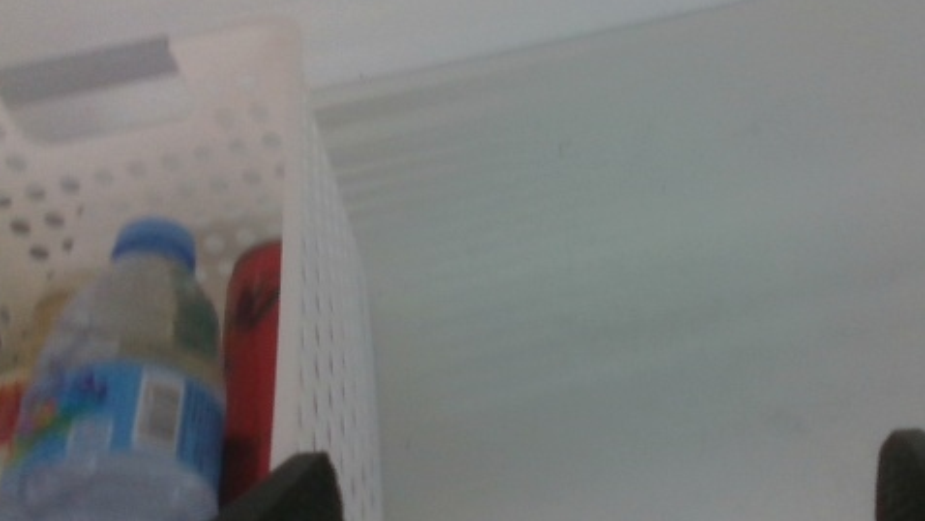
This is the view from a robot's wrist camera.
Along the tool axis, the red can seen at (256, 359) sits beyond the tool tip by 0.218 metres.
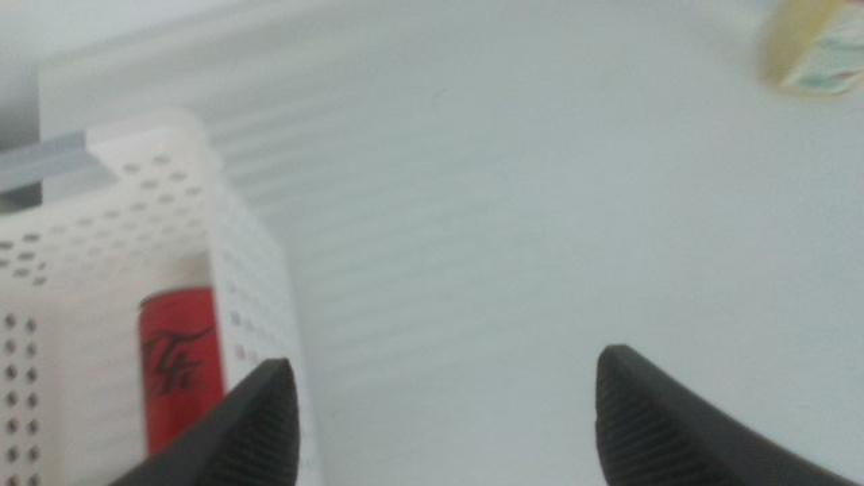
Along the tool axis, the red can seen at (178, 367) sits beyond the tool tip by 0.176 metres.
